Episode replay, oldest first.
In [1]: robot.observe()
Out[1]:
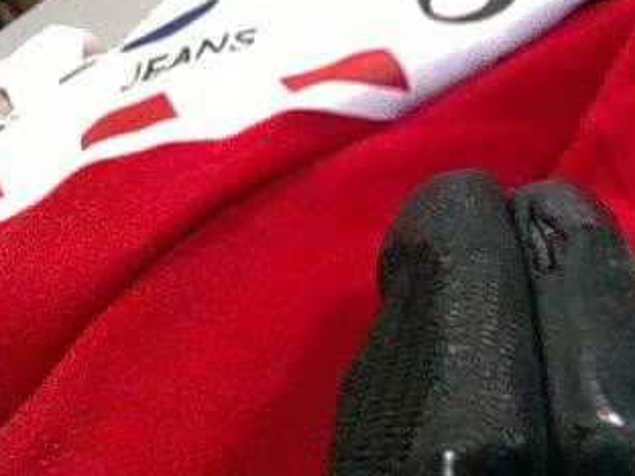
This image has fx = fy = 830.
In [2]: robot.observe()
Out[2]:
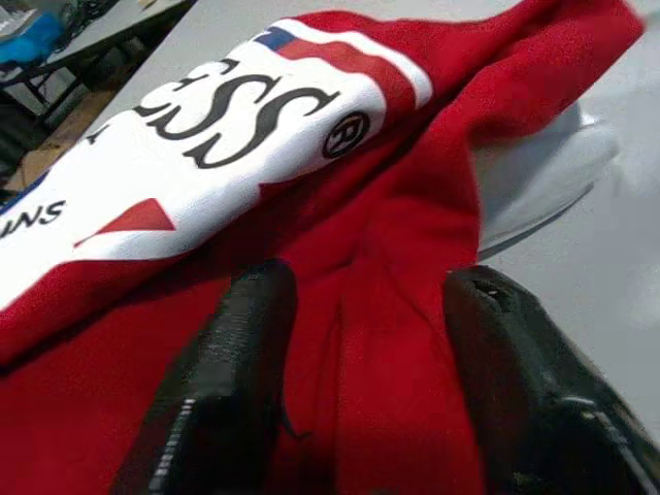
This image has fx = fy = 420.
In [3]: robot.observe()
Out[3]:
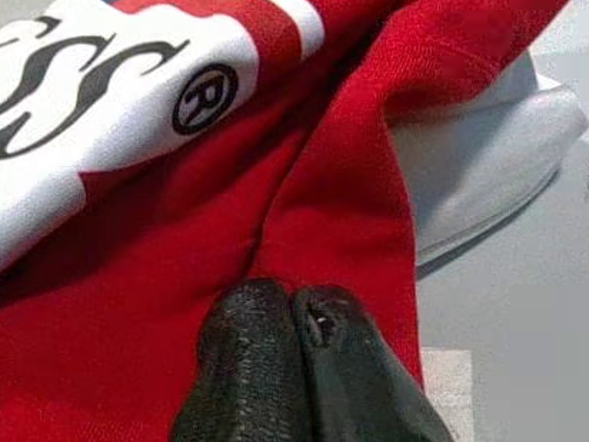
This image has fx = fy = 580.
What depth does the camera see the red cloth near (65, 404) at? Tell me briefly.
It's 94 millimeters away.
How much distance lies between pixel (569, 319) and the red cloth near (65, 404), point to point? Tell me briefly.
The distance is about 126 millimeters.
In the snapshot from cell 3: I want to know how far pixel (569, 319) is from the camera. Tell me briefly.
About 155 millimeters from the camera.
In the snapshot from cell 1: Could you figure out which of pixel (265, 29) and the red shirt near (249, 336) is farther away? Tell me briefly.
Pixel (265, 29).
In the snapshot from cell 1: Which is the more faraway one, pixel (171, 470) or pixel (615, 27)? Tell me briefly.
That's pixel (615, 27).
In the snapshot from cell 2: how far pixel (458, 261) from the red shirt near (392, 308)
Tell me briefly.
They're about 24 millimeters apart.
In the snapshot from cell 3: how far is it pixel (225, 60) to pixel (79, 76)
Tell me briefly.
About 32 millimeters apart.
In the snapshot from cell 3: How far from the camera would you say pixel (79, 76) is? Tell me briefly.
About 119 millimeters.
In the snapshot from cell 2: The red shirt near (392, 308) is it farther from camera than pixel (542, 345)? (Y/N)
Y
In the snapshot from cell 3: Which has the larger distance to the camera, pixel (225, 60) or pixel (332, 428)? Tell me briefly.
Pixel (225, 60) is further away.
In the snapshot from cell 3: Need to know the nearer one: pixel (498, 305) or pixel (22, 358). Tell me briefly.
Pixel (22, 358) is closer.
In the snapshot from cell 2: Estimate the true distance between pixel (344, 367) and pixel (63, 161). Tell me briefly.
Close to 118 millimeters.
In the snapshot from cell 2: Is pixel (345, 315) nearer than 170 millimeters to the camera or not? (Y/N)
Y
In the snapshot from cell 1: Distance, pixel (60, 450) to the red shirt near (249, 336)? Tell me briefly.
30 millimeters
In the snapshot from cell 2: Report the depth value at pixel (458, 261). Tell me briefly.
Roughly 116 millimeters.
